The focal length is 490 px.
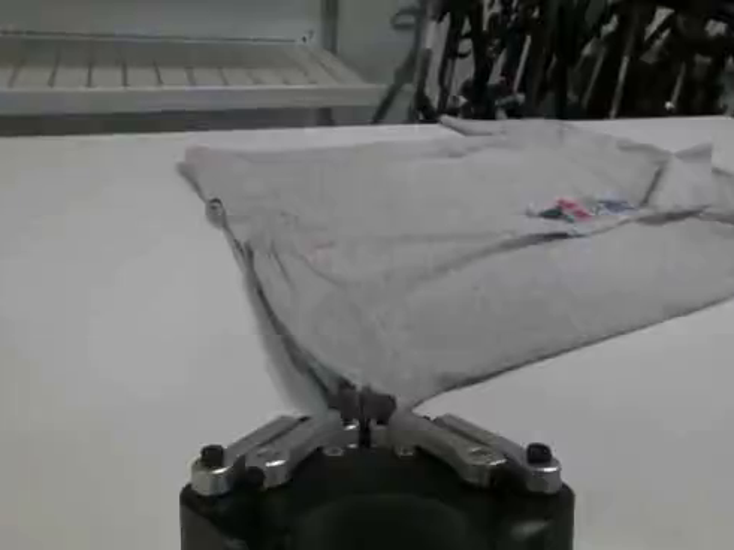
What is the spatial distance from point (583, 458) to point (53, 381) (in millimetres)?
265

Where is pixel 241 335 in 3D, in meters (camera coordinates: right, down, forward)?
(-0.073, 0.035, 0.279)

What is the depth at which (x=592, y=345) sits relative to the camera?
311 millimetres

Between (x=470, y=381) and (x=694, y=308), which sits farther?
(x=694, y=308)

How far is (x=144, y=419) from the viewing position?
0.23 metres

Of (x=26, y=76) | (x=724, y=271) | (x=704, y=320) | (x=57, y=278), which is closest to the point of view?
(x=57, y=278)

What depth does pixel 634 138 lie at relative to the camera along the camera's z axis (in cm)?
68.3

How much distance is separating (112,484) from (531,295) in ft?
0.90

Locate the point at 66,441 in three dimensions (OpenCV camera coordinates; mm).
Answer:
(-137, 76, 213)

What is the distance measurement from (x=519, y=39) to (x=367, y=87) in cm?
48.4

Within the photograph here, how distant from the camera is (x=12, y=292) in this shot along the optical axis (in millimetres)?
284

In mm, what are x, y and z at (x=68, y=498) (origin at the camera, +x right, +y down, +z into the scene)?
(-124, 93, 193)

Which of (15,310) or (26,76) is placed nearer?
(15,310)

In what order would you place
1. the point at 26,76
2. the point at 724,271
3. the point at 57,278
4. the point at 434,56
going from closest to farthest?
1. the point at 57,278
2. the point at 724,271
3. the point at 26,76
4. the point at 434,56

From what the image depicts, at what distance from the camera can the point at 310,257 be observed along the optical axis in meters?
0.35

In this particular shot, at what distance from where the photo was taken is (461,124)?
63.2 cm

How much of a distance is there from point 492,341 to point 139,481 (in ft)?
0.67

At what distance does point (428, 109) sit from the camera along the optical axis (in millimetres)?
1227

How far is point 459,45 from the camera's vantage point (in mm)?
1130

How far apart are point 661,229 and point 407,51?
1011mm

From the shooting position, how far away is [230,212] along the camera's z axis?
0.38 meters

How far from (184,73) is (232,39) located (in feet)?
0.94

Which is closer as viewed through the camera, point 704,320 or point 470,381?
point 470,381
